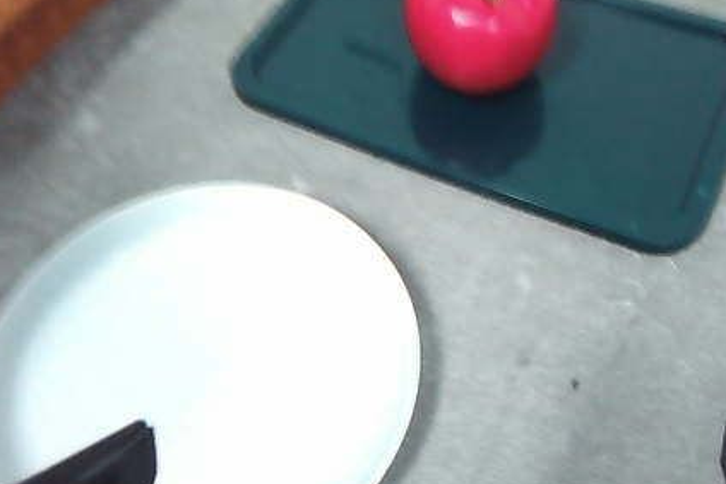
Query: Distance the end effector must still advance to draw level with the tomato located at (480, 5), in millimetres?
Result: 282
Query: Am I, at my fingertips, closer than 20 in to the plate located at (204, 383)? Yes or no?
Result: Yes
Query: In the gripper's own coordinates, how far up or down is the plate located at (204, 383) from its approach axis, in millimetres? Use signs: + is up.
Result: -100
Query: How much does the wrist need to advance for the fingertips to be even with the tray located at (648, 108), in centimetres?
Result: 31.1
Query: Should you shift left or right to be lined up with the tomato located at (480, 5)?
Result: right
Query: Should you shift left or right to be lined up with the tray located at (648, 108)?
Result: right
